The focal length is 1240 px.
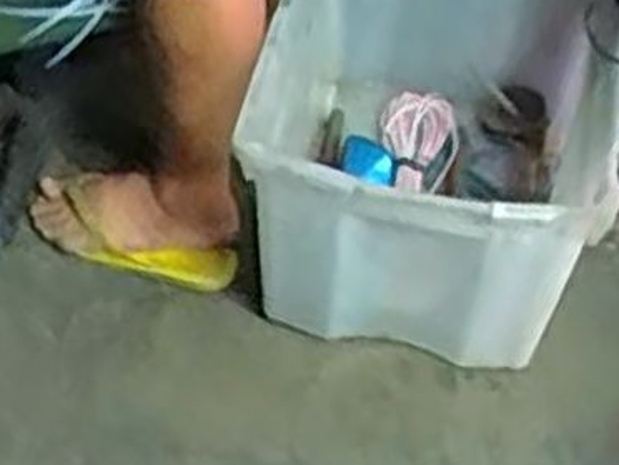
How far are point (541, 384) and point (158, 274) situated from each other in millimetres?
502

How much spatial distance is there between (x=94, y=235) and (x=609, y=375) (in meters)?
0.68

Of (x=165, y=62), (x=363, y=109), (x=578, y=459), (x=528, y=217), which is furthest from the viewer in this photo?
(x=363, y=109)

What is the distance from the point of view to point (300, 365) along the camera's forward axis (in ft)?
5.07

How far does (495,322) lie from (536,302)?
0.07 meters

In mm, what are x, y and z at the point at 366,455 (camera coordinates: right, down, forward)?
(69, 269, 1486)

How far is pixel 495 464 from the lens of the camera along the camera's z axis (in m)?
1.45

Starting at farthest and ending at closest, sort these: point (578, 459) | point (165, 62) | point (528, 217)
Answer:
point (165, 62)
point (578, 459)
point (528, 217)

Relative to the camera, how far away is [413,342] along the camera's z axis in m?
1.51

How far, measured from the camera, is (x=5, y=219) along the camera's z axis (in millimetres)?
1651

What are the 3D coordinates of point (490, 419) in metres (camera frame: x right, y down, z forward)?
(0.217, 0.224, 1.480)

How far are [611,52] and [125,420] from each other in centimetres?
73.9

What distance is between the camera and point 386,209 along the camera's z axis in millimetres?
1306

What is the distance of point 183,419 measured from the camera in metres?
1.53

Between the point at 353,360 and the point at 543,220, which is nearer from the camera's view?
the point at 543,220

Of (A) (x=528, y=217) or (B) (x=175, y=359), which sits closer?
(A) (x=528, y=217)

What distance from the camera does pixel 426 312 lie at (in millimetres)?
1448

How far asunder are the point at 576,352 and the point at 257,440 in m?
0.42

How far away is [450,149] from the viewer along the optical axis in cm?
178.6

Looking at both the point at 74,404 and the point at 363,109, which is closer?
the point at 74,404

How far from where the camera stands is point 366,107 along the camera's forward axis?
1769 millimetres

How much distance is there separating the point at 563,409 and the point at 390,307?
246mm

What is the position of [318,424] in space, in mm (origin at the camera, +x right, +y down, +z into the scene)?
(11, 235, 1511)
